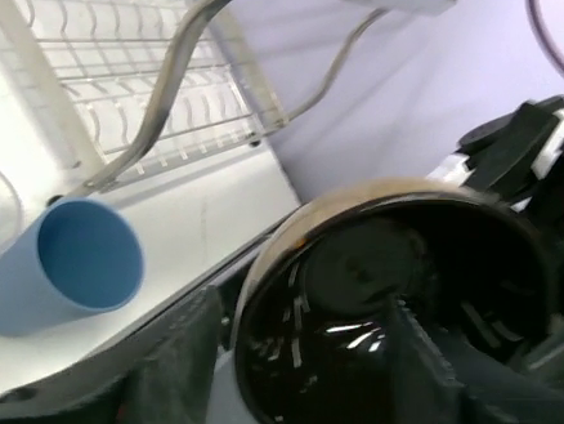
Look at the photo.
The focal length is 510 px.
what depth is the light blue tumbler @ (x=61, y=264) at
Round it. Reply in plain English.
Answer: Looks like 43 centimetres.
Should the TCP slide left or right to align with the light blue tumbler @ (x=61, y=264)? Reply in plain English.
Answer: I'm going with left.
